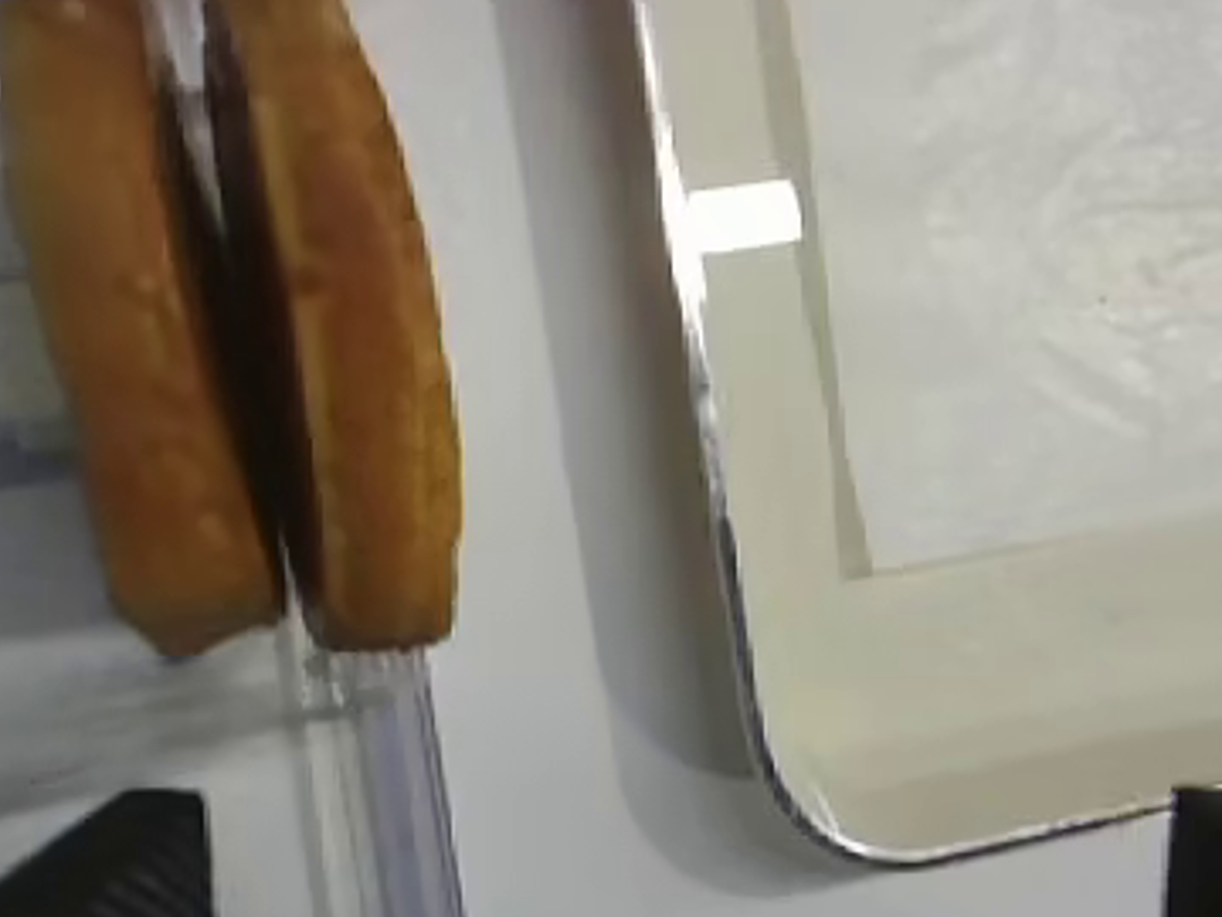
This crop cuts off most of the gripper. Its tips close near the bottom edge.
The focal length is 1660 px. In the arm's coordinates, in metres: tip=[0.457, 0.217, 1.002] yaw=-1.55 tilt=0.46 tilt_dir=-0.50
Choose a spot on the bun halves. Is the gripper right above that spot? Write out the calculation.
Bun halves: pixel (375, 331)
Where the gripper would land: (435, 702)
Error right in the picture ≈ -0.018 m
Error up in the picture ≈ 0.053 m
Picture right, in the arm's axes = (cos(yaw), sin(yaw)) = (cos(-1.55), sin(-1.55)) = (0.021, -1.000)
Picture up, in the arm's axes = (-sin(yaw), cos(yaw)) = (1.000, 0.021)
Move = error right * picture right + error up * picture up = -0.018 * (0.021, -1.000) + 0.053 * (1.000, 0.021) = (0.053, 0.019) m
Goal = tip + move = (0.457, 0.217) + (0.053, 0.019) = (0.510, 0.236) m
Length of the move = sqrt(0.053^2 + 0.019^2) = 0.056 m
Lined up (within 0.02 m)? 0.056 >= 0.02, so no
